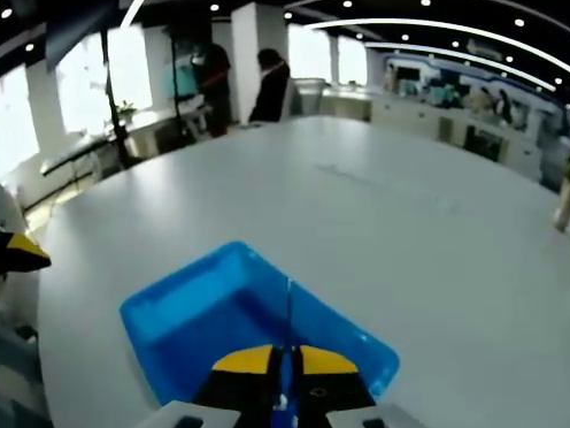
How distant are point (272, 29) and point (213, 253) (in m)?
4.405

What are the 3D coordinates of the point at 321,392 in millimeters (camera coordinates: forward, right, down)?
(61, 12, 56)

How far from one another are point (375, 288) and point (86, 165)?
4.361 m

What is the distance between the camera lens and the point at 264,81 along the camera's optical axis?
1.609m

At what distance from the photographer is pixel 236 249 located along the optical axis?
0.696ft

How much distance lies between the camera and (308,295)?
0.160 m

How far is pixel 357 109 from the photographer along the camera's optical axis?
3.045 meters

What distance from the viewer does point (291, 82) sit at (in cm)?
145.5

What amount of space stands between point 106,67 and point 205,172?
61.2cm

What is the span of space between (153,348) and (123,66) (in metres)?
4.363

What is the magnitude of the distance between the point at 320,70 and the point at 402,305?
5.602 m

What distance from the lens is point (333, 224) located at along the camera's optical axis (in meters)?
0.330

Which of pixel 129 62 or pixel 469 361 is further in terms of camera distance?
pixel 129 62

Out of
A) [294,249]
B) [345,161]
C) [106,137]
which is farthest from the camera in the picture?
[106,137]

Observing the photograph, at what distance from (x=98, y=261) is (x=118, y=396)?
21.4 centimetres

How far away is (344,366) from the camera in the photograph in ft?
0.255

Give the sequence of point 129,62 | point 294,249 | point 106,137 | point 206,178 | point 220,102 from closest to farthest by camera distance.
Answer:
point 294,249, point 206,178, point 106,137, point 220,102, point 129,62

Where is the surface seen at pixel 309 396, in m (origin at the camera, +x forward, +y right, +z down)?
(0.060, 0.008, 0.056)

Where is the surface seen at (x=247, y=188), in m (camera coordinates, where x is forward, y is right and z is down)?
(0.442, -0.068, -0.047)

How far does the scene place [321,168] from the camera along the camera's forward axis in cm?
51.0

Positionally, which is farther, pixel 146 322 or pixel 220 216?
pixel 220 216

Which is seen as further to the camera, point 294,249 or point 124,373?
point 294,249

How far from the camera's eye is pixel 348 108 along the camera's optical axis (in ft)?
10.306
